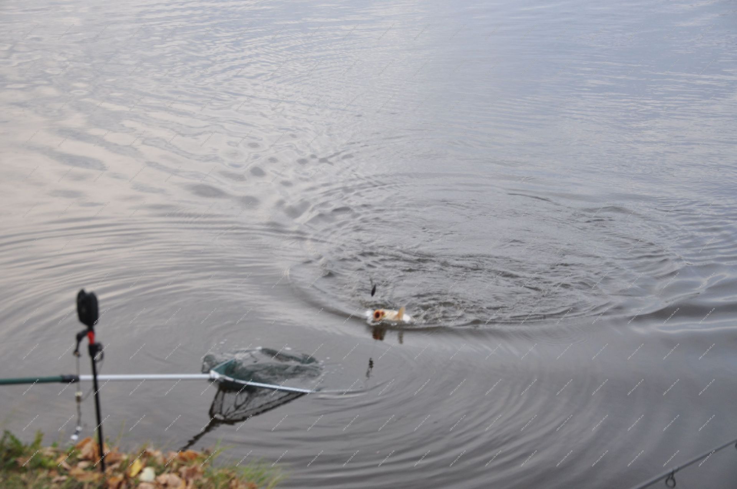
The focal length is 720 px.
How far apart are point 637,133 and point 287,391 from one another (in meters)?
11.7

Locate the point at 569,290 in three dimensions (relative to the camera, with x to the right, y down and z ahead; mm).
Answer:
(2532, 575, 9031)

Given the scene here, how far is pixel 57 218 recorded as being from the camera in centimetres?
1042

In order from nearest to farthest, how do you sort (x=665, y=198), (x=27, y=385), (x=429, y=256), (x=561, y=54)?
(x=27, y=385), (x=429, y=256), (x=665, y=198), (x=561, y=54)

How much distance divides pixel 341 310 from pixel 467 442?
2.55 meters

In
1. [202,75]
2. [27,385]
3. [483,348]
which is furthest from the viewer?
[202,75]

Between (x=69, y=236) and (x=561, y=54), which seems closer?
(x=69, y=236)

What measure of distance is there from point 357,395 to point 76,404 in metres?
2.52

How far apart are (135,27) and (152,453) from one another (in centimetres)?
2172

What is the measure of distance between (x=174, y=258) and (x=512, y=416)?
197 inches

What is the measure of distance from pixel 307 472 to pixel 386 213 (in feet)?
19.3

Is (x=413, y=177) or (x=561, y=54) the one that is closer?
(x=413, y=177)

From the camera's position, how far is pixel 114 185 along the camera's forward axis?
11.7m

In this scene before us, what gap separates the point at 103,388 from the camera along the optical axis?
668 cm

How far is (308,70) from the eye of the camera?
19750 mm

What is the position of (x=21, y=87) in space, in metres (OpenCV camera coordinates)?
(-8.24, -3.73, 17.02)

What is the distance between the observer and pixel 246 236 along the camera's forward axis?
10.2 m

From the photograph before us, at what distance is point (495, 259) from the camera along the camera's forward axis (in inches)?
383

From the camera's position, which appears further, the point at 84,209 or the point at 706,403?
the point at 84,209

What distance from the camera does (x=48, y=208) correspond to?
10750 mm

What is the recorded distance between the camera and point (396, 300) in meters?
8.63

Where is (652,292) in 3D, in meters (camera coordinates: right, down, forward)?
(3.58, 0.60, 9.03)

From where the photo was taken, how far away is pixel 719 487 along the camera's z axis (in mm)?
5695
